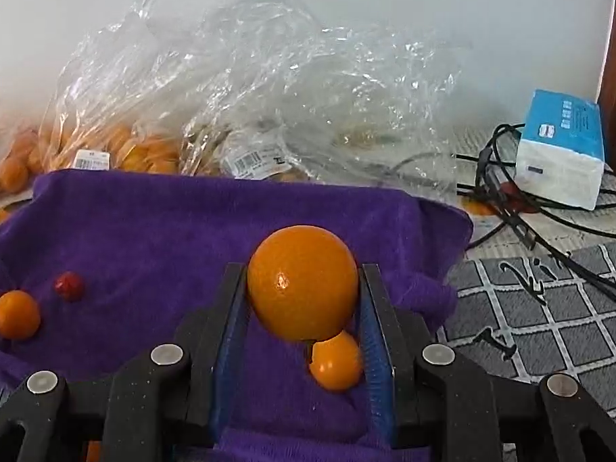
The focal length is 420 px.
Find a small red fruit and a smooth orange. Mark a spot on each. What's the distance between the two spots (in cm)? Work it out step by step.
Small red fruit: at (70, 284), depth ~ 26.7 cm
Smooth orange: at (303, 272), depth ~ 10.2 cm
Gap in the image plane ~ 18.2 cm
Depth gap = 26.7 - 10.2 = 16.5 cm
Distance = sqrt(gap in the image plane**2 + depth gap**2) = sqrt(18.2**2 + 16.5**2) = 24.6 cm
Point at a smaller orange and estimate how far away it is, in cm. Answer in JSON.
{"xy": [14, 315], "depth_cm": 22.9}
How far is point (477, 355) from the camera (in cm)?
22.3
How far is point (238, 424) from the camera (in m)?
0.200
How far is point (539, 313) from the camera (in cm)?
24.3
